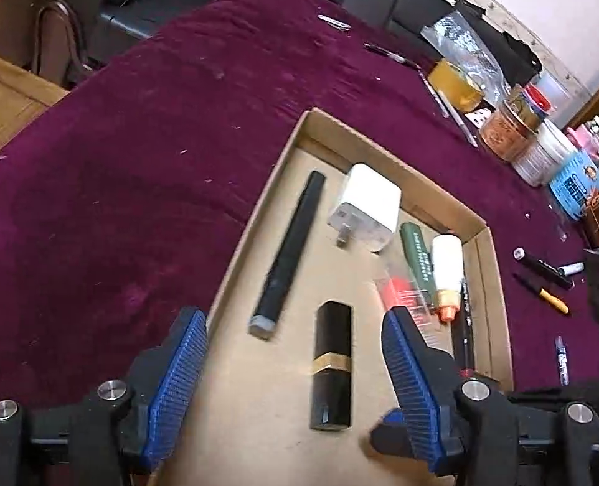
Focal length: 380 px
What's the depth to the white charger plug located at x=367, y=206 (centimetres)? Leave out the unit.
26.8
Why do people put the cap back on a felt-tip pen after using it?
The cap keeps the tip from drying out.
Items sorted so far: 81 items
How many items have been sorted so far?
So far, 81 items have been sorted.
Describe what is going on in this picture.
A gripper with blue ribbed pads is held over an open cardboard box on a table covered in dark purple cloth. The box holds a few small things, including a white charger, a black pen and a black tube with a gold band. Jars, pens and other odds and ends are spread along the far side of the table.
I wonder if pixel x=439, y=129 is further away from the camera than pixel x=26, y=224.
Yes
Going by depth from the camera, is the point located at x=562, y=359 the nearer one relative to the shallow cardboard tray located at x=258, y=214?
No
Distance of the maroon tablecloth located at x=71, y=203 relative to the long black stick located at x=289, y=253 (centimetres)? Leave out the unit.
13.3
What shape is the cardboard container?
It is a rectangle with low, straight sides.
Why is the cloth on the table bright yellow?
The cloth isn't yellow; it's a deep purple-maroon colour.
